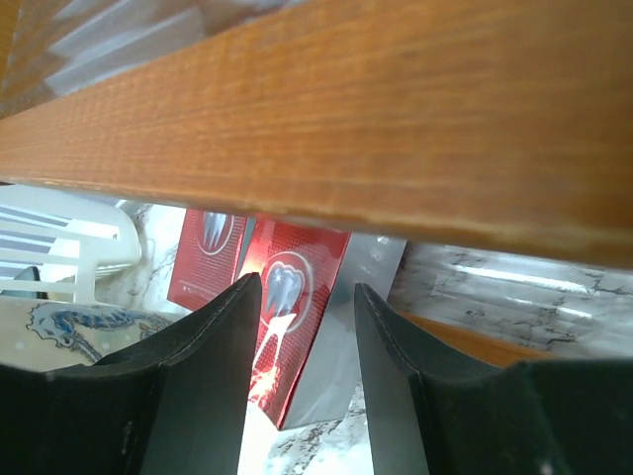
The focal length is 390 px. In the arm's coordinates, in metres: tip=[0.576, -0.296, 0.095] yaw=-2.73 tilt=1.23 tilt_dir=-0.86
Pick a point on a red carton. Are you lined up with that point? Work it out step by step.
Red carton: pixel (212, 237)
Where the gripper would land, going straight down: (311, 292)
Error right in the image ≈ -0.068 m
Error up in the image ≈ 0.033 m
Image right, in the arm's axes = (cos(yaw), sin(yaw)) = (cos(-2.73), sin(-2.73)) = (-0.916, -0.400)
Image up, in the arm's axes = (-sin(yaw), cos(yaw)) = (0.400, -0.916)
Move = error right · image right + error up · image up = -0.068 · (-0.916, -0.400) + 0.033 · (0.400, -0.916) = (0.075, -0.003) m
New position = tip + move = (0.576, -0.296) + (0.075, -0.003) = (0.651, -0.299) m
Distance to move = √(0.075² + (-0.003)²) = 0.075 m
Lined up (within 0.02 m)? 0.075 ≥ 0.02, so no
